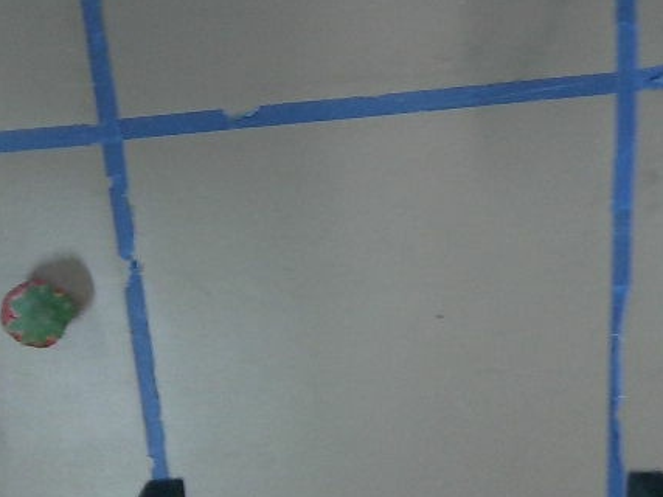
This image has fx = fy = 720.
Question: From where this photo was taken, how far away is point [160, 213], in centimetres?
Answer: 35.0

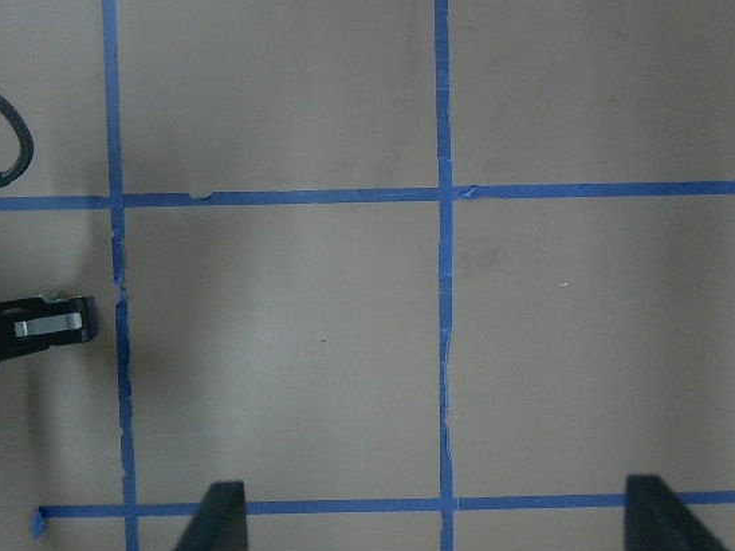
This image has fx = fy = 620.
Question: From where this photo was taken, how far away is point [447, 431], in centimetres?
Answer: 47.7

